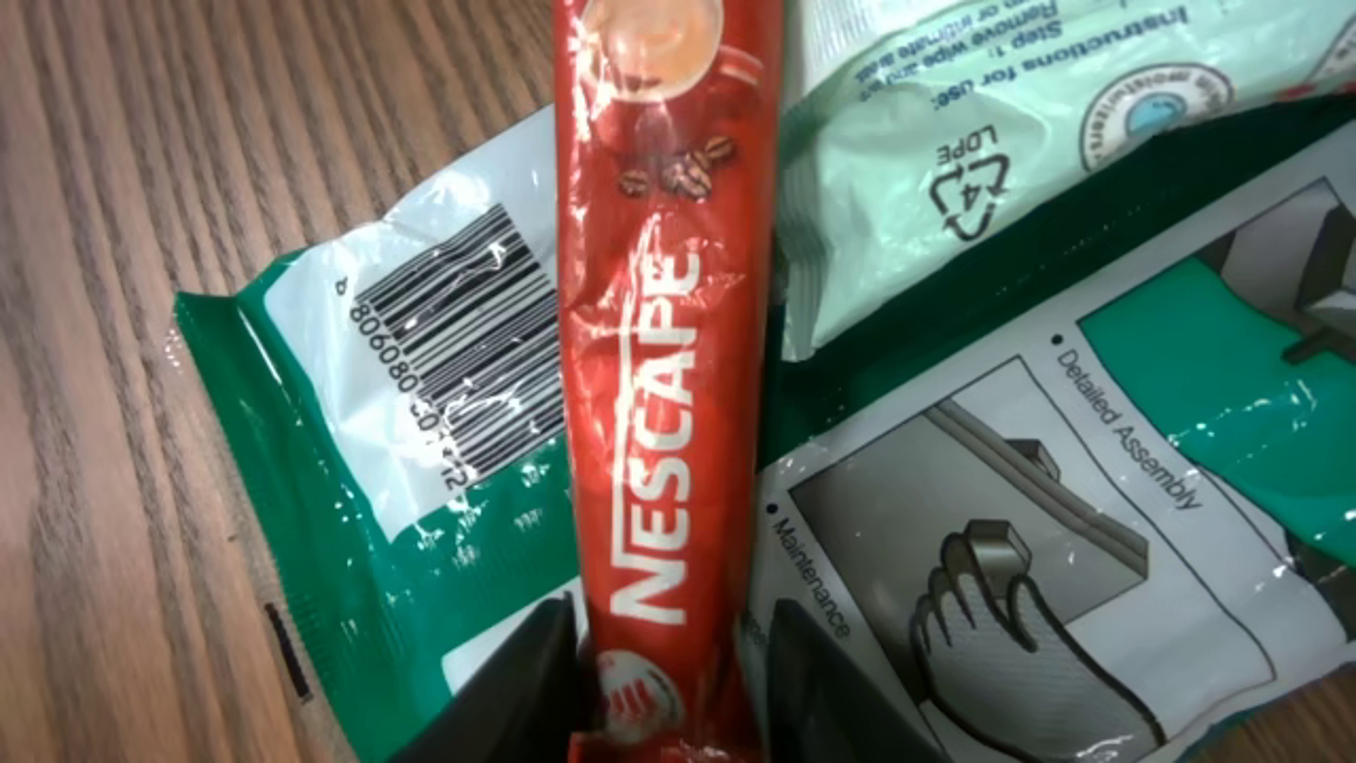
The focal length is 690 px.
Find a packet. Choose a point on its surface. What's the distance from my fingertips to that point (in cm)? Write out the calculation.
Where the fingertips would meet: at (669, 633), depth ≈ 9.5 cm
Packet: at (666, 64), depth ≈ 7.7 cm
Ahead = object depth - fingertip depth = 7.7 - 9.5 = -1.8 cm
Right of the fingertips ≈ 0.0 cm
Down from the fingertips ≈ -7.0 cm
Straight-line distance = √(ahead² + right² + down²) = √((-1.8)² + 0.0² + (-7.0)²) = 7.2 cm
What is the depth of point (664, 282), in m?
0.079
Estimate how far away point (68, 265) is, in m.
0.143
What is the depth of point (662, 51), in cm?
7.7
